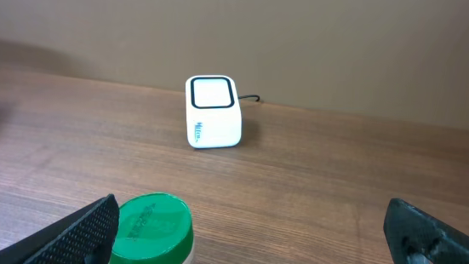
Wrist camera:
how far sideways is the white scanner from the tool tip
(A) 0.06m to the right (B) 0.06m to the left
Answer:
B
Depth to the white scanner, please.
(A) 0.14m (B) 0.25m (C) 0.45m (D) 0.79m
Answer:
C
